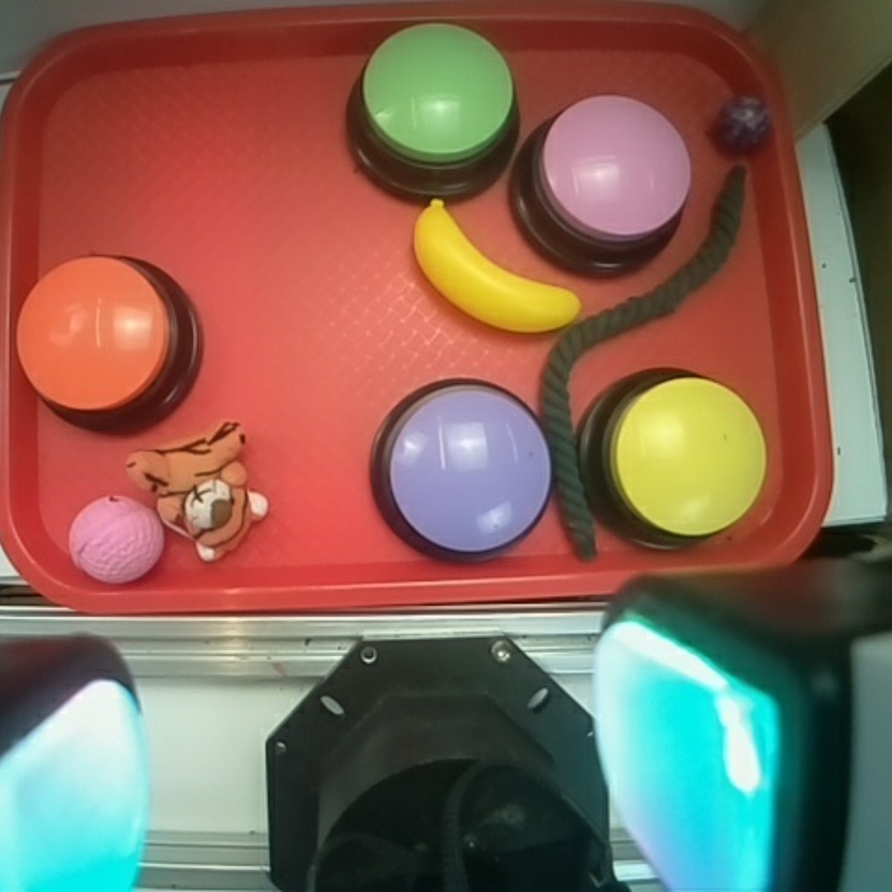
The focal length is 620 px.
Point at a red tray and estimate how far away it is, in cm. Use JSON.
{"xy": [279, 186], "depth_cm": 30.6}
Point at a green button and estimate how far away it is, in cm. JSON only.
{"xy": [435, 91], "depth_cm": 27.3}
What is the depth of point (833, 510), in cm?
29.3
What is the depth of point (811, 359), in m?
0.29
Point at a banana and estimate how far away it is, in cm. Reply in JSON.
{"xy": [487, 277], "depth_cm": 28.3}
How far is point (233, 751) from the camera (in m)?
0.28
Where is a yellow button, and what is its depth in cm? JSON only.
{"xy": [684, 452], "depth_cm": 26.8}
